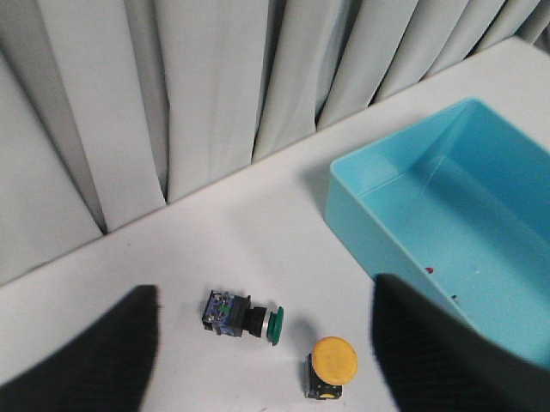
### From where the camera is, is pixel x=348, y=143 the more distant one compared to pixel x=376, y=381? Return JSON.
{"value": true}

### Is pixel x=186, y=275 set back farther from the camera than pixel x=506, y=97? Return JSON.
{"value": false}

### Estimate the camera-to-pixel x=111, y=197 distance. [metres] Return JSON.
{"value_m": 0.423}

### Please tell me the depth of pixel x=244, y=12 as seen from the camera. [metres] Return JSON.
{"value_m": 0.338}

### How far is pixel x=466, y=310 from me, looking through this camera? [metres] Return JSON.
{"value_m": 0.461}

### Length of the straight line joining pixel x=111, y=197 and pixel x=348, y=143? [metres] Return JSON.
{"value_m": 0.325}

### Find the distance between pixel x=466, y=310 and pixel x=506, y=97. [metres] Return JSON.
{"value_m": 0.378}

